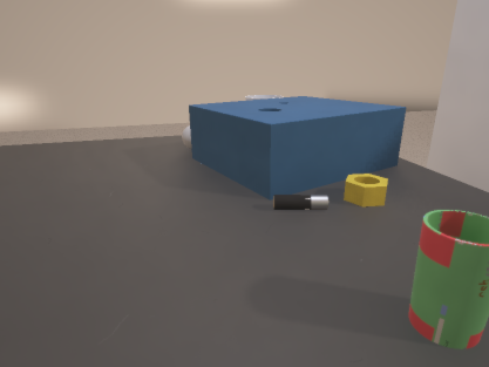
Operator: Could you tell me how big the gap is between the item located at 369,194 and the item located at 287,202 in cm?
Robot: 3
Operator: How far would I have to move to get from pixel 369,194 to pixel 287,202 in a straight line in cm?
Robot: 8
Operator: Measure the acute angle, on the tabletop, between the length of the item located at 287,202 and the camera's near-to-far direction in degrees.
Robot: 87
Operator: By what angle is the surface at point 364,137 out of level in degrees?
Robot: 90
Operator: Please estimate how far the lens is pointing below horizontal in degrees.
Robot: 20
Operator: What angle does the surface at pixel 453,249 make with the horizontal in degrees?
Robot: 89
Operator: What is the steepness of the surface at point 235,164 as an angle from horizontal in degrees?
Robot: 90
